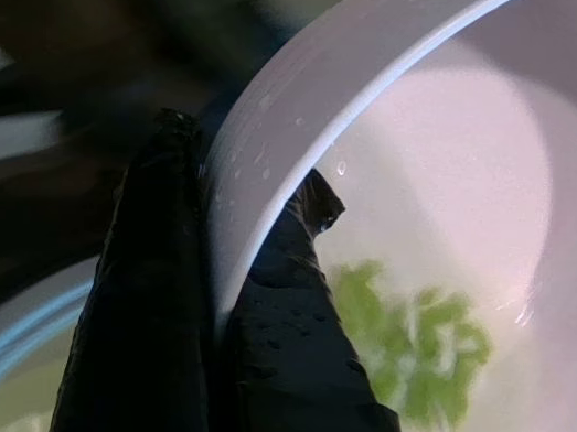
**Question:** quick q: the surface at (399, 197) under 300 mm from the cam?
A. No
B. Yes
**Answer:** B

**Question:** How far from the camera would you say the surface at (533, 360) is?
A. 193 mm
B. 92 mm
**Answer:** A

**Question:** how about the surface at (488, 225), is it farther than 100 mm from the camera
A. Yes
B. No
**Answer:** A

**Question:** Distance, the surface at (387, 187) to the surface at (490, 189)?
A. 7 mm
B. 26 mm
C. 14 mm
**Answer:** B

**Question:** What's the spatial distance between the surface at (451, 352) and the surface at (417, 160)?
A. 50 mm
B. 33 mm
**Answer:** A

